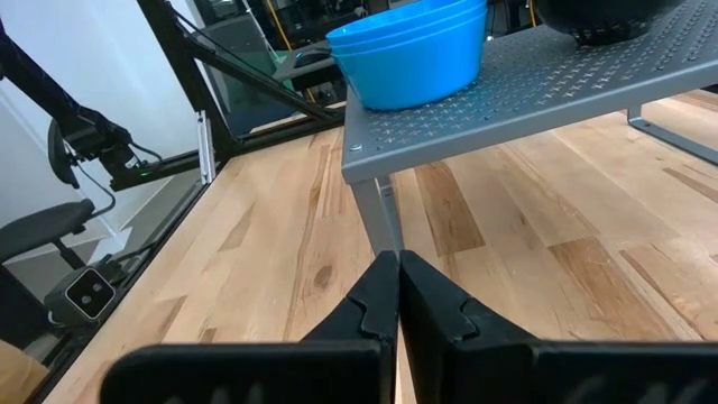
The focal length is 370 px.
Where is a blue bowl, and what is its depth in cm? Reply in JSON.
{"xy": [402, 74], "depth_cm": 24.1}
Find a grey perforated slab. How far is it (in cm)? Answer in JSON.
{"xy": [550, 84], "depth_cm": 22.9}
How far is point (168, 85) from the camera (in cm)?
268.9
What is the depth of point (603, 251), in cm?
27.9
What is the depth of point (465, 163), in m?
0.463
